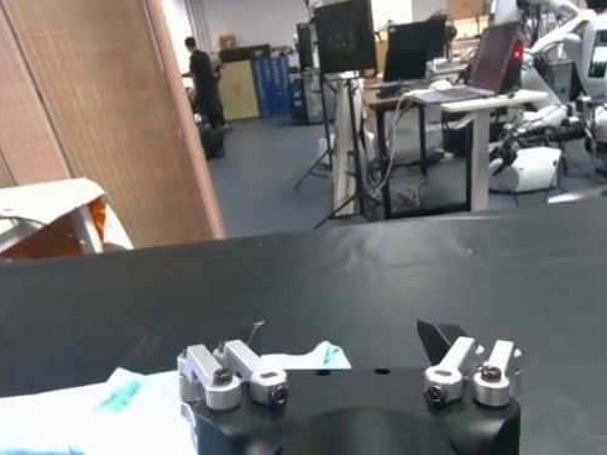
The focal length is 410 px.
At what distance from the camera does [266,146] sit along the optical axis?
526.2 centimetres

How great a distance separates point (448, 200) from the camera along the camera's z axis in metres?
2.738

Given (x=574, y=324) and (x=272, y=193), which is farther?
(x=272, y=193)

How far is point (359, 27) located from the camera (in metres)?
1.946

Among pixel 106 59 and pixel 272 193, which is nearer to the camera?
pixel 106 59

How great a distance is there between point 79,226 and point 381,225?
1.006m

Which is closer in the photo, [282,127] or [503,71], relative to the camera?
[503,71]

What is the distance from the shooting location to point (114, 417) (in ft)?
1.053

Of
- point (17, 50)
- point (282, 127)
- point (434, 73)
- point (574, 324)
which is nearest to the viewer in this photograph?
point (574, 324)

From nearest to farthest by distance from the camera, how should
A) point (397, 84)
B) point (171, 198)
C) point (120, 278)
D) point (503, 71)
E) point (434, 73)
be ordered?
point (120, 278), point (503, 71), point (171, 198), point (397, 84), point (434, 73)

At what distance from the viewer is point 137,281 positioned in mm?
551

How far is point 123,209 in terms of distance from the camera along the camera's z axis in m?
1.937

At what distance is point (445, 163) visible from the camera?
3496mm

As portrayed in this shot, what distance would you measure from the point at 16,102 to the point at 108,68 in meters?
0.411

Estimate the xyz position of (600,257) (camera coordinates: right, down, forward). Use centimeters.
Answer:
(32.4, 3.3, 42.4)

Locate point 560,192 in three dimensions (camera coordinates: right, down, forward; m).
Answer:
(1.634, -0.224, 2.491)

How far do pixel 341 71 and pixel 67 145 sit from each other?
51.60 inches

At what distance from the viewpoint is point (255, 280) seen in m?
0.503

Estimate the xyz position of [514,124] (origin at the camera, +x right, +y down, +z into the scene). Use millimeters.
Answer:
(938, -457, 1755)

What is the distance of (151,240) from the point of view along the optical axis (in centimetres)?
203.3

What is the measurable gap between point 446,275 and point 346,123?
6.895ft

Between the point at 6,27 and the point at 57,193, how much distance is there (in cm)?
91.7

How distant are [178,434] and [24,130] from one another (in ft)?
6.538
